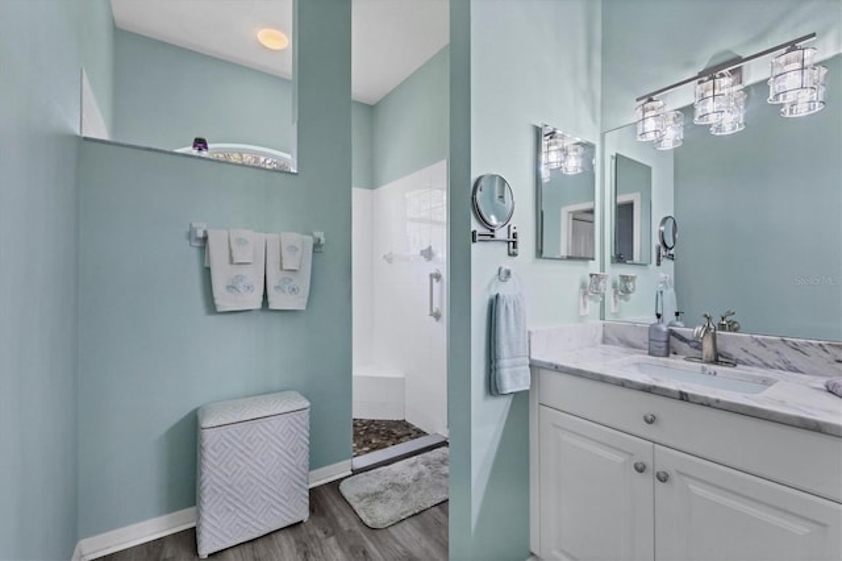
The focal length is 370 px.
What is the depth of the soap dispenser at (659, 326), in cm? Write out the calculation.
Edges: (659, 288), (659, 357)
Real size ≈ 29.6 cm
Apparent size = 357 - 288 = 69 px
Distance from the camera = focal length × real size / apparent size = 370 × 29.6 / 69 = 158.7 cm
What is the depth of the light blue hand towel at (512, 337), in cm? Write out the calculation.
Edges: (509, 292), (509, 394)
Real size ≈ 39.1 cm
Apparent size = 394 - 292 = 102 px
Distance from the camera = focal length × real size / apparent size = 370 × 39.1 / 102 = 141.8 cm
